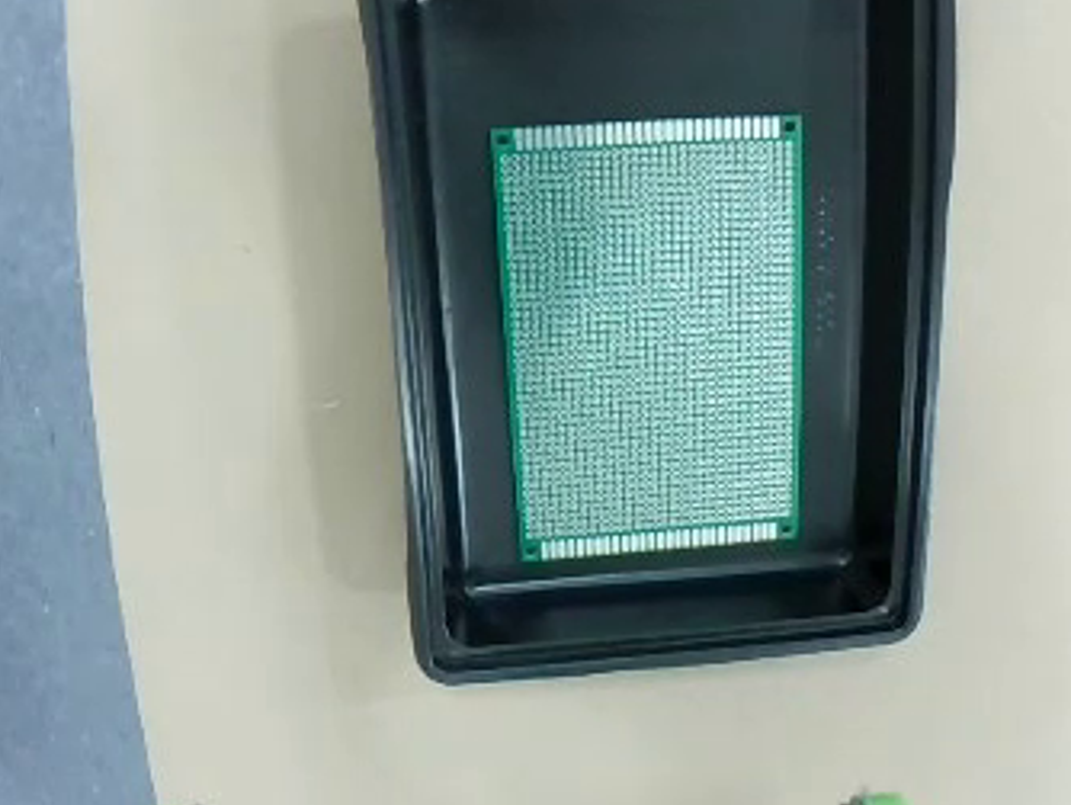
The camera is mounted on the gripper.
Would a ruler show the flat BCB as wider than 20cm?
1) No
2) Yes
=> 1)
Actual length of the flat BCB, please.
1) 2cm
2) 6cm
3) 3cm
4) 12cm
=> 4)
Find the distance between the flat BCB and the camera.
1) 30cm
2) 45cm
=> 1)
